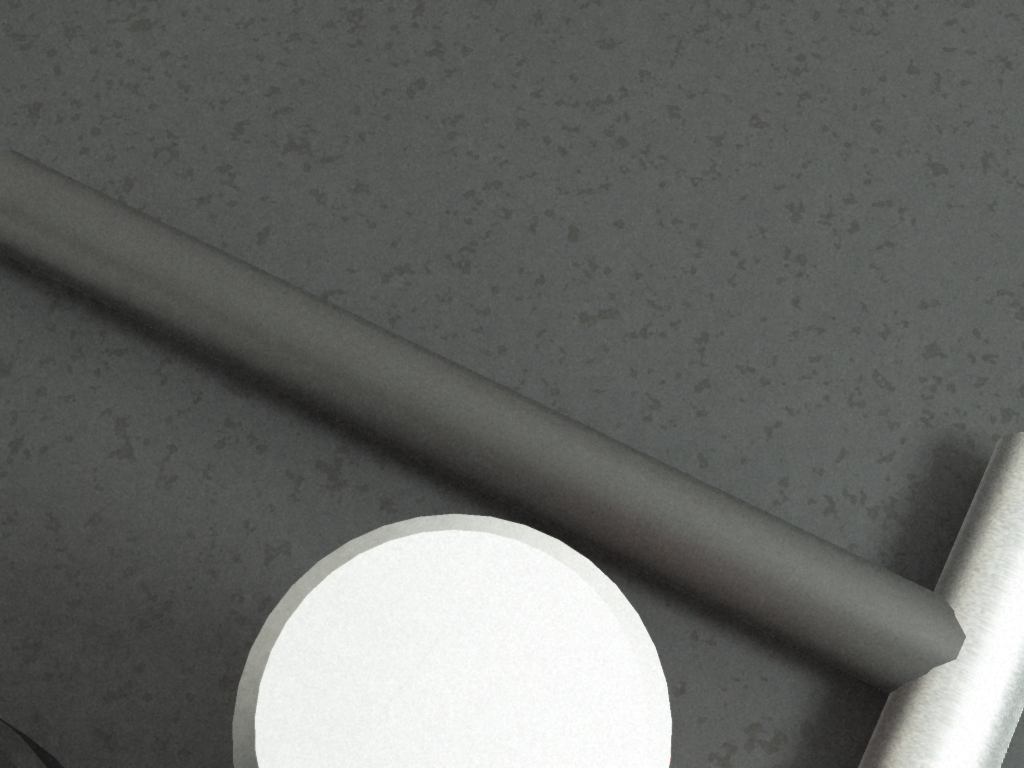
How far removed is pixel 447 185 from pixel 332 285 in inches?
1.62

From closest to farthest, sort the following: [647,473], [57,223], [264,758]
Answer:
[264,758]
[647,473]
[57,223]

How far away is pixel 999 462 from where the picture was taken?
0.353 metres

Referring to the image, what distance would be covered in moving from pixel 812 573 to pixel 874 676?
0.026 meters

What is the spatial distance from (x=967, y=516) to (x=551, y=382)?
10.4 centimetres

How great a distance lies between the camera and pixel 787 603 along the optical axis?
1.102ft

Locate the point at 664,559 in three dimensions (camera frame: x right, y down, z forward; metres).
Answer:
(0.034, 0.039, 0.343)

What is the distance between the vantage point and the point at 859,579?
1.102 ft

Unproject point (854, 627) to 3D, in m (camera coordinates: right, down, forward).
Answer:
(0.074, 0.053, 0.333)

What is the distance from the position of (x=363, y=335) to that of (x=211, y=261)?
0.042m

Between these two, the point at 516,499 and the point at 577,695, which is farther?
the point at 516,499

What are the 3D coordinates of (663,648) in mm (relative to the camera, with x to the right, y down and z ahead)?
(35, 61, 355)

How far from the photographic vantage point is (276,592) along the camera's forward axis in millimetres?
361

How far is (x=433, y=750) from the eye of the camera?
0.226 metres

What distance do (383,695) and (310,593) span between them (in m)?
0.020

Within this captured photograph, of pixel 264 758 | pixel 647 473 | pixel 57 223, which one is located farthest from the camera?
pixel 57 223

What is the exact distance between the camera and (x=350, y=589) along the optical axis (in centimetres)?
23.5

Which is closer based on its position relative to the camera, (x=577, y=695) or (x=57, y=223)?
(x=577, y=695)

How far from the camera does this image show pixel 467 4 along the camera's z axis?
0.428m

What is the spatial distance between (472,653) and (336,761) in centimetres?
2.5

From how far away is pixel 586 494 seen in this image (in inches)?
13.58

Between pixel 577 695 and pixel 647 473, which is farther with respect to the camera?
pixel 647 473

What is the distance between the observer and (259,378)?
0.368 metres
